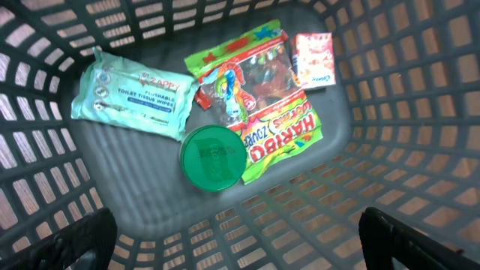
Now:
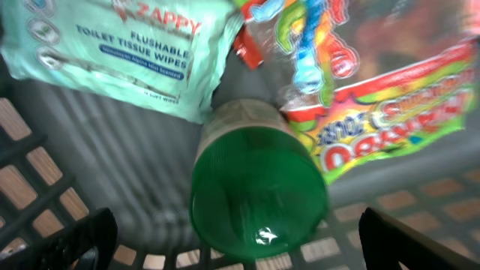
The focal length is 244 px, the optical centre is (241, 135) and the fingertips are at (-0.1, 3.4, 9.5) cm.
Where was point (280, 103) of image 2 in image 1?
[222, 125]
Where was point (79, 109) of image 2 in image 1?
[103, 138]
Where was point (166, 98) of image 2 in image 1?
[161, 123]
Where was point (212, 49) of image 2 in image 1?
[185, 97]
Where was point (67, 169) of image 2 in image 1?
[91, 179]
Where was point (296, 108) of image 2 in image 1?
[230, 125]
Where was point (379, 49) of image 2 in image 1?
[263, 94]
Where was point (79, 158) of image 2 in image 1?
[98, 172]
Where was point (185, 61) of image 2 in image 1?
[172, 103]
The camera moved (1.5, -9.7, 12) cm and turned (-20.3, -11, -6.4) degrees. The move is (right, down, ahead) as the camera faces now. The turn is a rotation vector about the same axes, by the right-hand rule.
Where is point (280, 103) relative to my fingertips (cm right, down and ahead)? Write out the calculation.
Match in image 1: (222, 125)
Lens distortion: small
Without the rotation = (222, 125) rotated by (20.3, 11, 6.4) degrees = (276, 33)
Disparity in y = 33 - 103 = -70 px
Pixels from centre = 33 - 135 = -102 px
Depth = (focal length * move down - pixels from centre * move ahead) / disparity = (244 * (-9.7) - (-102) * 12) / (-70) = (-2366.8 - (-1224)) / (-70) = -1142.8 / (-70) = 16.3 cm
Right of the camera = (x - centre x) * depth / focal length = (280 - 241) * 16.3 / 244 = 2.6 cm
Down from the camera = (y - centre y) * depth / focal length = (103 - 135) * 16.3 / 244 = -2.1 cm
Offset = (right, down, depth) - fingertips = (2.6, -2.1, 16.3) - (-0.1, 3.4, 9.5) = (2.7, -5.5, 6.8) cm
Is that point where the fingertips would close? no
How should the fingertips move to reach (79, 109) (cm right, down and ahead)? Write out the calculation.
Match in image 1: (103, 138)
Lens distortion: small
Without the rotation = (103, 138) rotated by (20.3, 11, 6.4) degrees = (158, 39)
Disparity in x = 158 - 79 = 79 px
Pixels from centre = 158 - 241 = -83 px
Depth = (focal length * move right - pixels from centre * move ahead) / disparity = (244 * 1.5 - (-83) * 12) / 79 = (366 - (-996)) / 79 = 1362 / 79 = 17.2 cm
Right of the camera: about -11.6 cm
Down from the camera: about -1.9 cm
Offset = (right, down, depth) - fingertips = (-11.6, -1.9, 17.2) - (-0.1, 3.4, 9.5) = (-11.5, -5.3, 7.7) cm
Is that point where the fingertips would close? no
